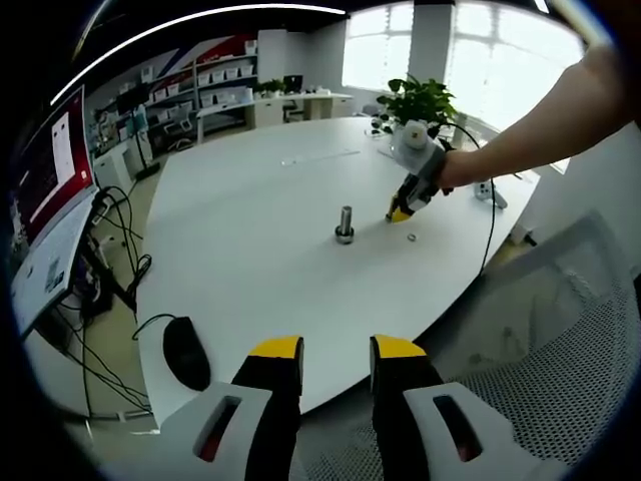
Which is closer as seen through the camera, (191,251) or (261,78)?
(191,251)

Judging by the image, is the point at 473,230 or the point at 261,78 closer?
the point at 473,230

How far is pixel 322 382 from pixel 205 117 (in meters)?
5.489

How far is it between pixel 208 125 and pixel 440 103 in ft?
16.477

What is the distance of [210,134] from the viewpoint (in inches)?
146.62

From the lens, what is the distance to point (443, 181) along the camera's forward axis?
0.302 m

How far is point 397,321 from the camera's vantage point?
0.922 ft

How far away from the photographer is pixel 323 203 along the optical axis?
0.478 metres

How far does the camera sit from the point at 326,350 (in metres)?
0.249

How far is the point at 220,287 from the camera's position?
12.02 inches

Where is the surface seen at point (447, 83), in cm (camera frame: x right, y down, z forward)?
(143.7, -201.7, 181.1)

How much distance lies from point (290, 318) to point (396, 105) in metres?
1.016

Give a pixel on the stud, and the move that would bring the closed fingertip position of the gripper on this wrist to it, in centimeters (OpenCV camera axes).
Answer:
(345, 223), offset (2.3, -8.4, 24.1)

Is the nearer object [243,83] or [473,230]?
[473,230]

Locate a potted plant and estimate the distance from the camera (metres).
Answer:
[419,100], 0.789 metres

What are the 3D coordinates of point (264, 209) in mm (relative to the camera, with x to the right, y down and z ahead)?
(-153, -76, 456)

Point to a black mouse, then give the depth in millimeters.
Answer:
(186, 351), 208 millimeters

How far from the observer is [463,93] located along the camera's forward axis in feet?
5.699

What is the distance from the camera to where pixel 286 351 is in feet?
0.295

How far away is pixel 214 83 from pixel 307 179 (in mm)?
5246

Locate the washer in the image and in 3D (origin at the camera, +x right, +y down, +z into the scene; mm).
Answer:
[412,237], at (159, -12, 408)
